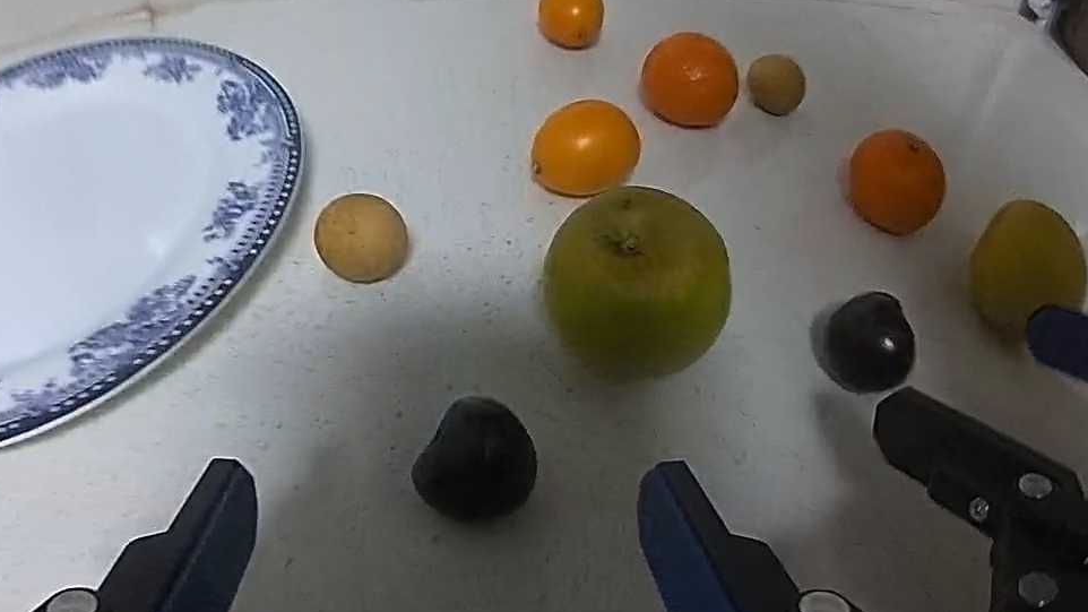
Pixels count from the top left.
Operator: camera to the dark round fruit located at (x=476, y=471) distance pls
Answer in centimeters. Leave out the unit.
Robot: 14.6
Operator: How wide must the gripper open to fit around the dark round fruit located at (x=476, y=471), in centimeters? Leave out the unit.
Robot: 2.6
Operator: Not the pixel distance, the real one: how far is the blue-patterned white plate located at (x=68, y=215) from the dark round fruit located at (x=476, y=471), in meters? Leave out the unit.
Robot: 0.177
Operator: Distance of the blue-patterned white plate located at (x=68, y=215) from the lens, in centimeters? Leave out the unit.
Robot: 22.5
